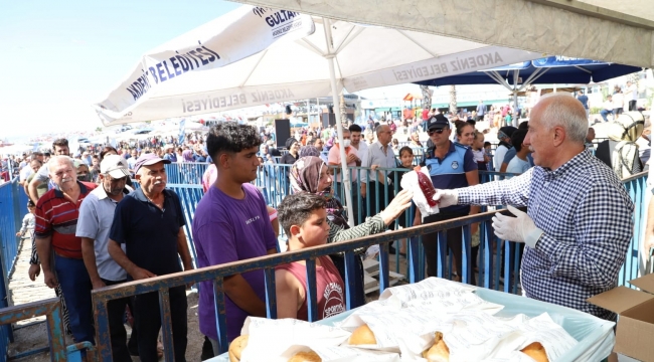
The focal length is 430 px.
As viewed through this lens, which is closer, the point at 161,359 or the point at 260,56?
the point at 161,359

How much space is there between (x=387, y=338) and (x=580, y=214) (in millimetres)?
1261

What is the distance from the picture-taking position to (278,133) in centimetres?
1895

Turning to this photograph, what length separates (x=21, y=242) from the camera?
971 centimetres

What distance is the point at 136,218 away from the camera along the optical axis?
339 centimetres

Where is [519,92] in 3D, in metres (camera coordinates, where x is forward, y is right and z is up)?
(12.33, 5.46, 2.52)

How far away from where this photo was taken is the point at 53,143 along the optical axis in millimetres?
6027

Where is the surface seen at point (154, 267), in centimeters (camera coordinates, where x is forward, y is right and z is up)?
(351, -139, -70)

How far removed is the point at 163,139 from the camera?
52906mm

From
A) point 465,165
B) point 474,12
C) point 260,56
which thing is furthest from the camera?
point 260,56

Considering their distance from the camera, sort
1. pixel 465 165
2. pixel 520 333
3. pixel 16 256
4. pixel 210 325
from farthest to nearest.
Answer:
pixel 16 256, pixel 465 165, pixel 210 325, pixel 520 333

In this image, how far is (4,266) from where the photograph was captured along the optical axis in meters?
5.25

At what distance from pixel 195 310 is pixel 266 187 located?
2.94 m

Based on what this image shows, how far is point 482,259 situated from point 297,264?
4.36ft

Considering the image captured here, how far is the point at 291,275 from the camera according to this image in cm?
207

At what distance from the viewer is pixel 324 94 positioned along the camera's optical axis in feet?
21.9

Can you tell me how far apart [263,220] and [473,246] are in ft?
10.3

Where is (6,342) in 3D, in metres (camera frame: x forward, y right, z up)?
(4.13, -3.05, -1.53)

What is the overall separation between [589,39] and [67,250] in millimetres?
4231

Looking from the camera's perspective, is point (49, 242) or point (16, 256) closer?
point (49, 242)

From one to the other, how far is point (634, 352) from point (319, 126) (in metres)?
35.0

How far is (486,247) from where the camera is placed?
264 cm

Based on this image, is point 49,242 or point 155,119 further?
point 155,119
